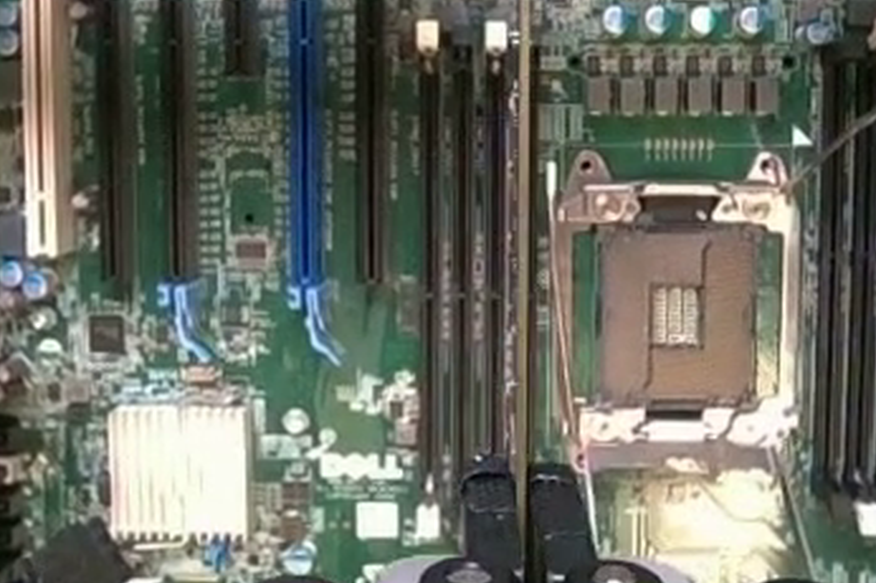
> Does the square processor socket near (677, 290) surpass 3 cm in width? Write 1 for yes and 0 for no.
1
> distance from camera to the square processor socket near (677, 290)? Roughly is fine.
31 cm.
